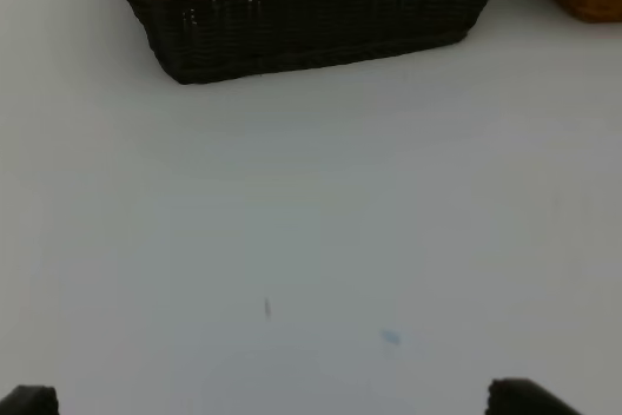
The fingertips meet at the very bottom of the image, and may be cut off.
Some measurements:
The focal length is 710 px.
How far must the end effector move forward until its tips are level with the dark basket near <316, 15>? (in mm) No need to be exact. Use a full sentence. Only counting the approach direction, the dark basket near <316, 15> is forward of the fingertip plane by 433 millimetres.
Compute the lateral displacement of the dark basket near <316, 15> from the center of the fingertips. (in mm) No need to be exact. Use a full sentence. The lateral shift required before the jaws line up with the dark basket near <316, 15> is 46 millimetres to the right.
